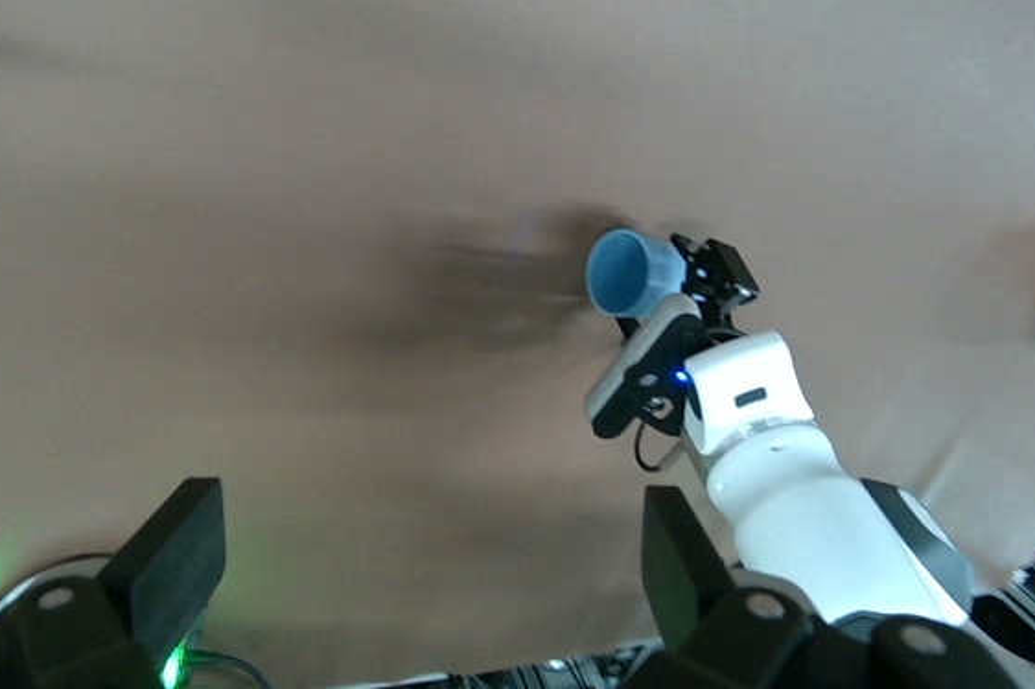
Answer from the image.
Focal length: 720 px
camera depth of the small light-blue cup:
24.1 inches
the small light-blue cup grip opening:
3.3 inches
